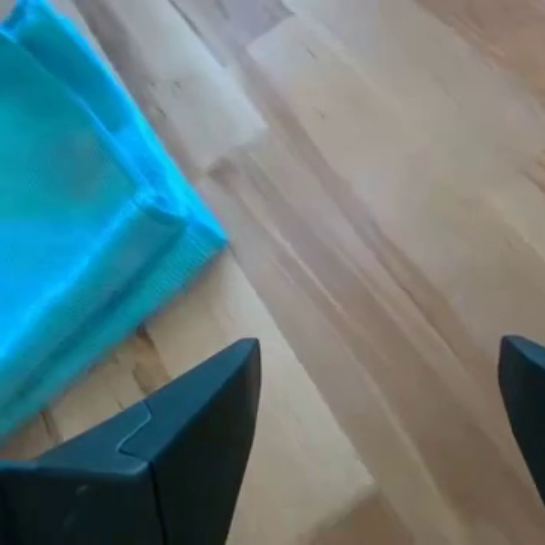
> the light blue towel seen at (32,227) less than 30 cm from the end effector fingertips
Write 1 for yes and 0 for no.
1
